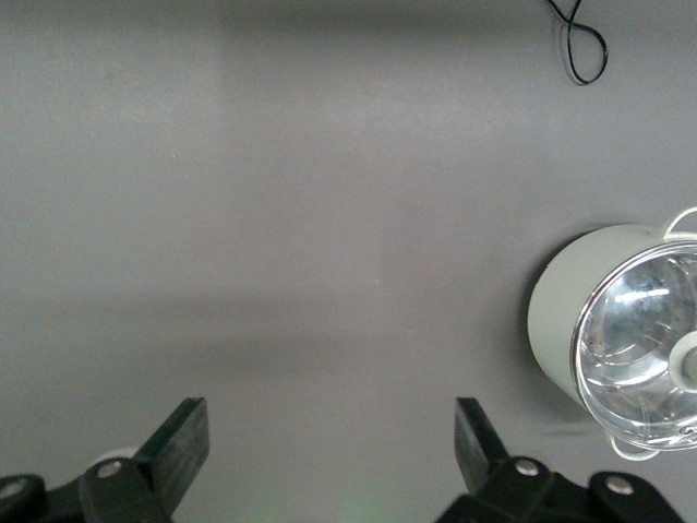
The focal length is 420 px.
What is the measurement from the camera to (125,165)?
0.531 meters

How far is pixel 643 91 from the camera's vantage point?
0.541 m

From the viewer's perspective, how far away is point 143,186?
0.537m

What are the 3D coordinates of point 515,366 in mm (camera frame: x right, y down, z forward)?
(240, 151, 602)

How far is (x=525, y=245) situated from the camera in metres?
0.571

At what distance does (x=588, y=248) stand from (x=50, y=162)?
2.245 ft

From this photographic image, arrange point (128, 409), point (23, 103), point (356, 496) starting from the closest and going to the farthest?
point (23, 103) → point (128, 409) → point (356, 496)

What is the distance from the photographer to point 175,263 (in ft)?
1.825

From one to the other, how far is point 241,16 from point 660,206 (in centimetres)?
60.0

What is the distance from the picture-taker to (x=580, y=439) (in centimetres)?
62.7

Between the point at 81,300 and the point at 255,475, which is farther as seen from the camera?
the point at 255,475

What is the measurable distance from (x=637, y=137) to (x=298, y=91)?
1.469 feet

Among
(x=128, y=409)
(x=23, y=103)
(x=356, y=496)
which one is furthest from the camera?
(x=356, y=496)

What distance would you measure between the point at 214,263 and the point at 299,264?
0.112 meters

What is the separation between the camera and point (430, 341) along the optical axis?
0.590 metres

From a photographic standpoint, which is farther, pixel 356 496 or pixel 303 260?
pixel 356 496

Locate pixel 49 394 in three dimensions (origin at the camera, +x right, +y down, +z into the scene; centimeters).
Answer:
(-41.4, 18.5, 58.0)

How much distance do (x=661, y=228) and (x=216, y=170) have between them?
53.1 cm

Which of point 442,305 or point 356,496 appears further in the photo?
point 356,496

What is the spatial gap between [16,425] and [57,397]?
7.0 cm

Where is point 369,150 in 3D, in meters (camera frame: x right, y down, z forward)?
(0.027, -0.142, 0.541)

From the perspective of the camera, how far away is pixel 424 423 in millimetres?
612

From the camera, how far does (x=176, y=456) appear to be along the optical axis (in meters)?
0.126
